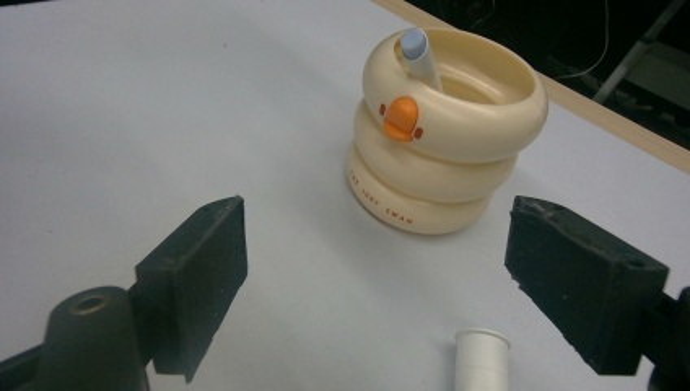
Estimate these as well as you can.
In this image, the depth of the holder near (x=443, y=129) is roughly 16.3 cm.
The small white cap near (x=482, y=359) appears at a camera distance of 16.1 cm.
Point (x=376, y=333) lies at roughly 18.7 cm from the camera.
As for point (x=287, y=18) and point (x=101, y=176), the farther away is point (x=287, y=18).
From the lens, point (x=630, y=351) is about 6.3 cm away.
